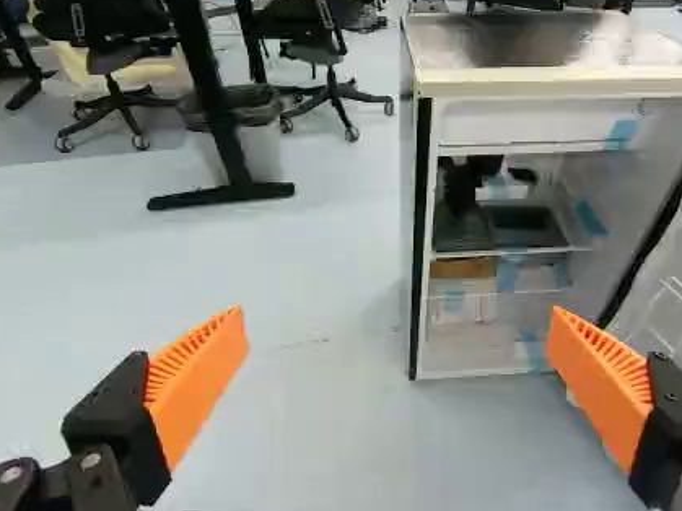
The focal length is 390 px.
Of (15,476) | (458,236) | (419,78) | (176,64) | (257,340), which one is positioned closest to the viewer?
(15,476)

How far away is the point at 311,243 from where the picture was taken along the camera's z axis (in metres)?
1.453

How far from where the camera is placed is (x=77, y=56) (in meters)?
2.473

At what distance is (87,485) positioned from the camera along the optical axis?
0.110 metres

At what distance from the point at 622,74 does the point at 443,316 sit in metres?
0.679

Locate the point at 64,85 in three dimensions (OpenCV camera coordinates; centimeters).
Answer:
(-183.9, -114.8, 280.9)

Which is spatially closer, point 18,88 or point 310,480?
point 310,480

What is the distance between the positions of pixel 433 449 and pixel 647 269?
24.08 inches

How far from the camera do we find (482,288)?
0.902 m

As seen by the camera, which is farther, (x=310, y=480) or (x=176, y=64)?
(x=176, y=64)

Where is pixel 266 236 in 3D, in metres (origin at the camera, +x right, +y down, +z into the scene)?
(-0.270, -0.070, 1.505)

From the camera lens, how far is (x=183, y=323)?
1.266m

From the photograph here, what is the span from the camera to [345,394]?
103.7cm

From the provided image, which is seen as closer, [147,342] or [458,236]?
[458,236]

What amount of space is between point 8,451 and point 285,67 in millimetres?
2572

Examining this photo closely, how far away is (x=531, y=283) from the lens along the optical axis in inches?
35.48

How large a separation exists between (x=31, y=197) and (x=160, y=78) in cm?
113.2

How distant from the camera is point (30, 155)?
6.978 feet

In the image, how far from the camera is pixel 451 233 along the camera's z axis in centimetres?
85.6

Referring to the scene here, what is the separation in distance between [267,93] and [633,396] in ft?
5.308

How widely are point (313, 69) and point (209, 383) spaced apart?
2917mm

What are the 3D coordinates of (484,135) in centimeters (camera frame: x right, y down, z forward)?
(23.8, -19.8, 60.6)

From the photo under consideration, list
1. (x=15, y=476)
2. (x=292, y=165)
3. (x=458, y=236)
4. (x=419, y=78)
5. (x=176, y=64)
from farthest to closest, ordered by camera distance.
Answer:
(x=176, y=64) → (x=292, y=165) → (x=458, y=236) → (x=419, y=78) → (x=15, y=476)
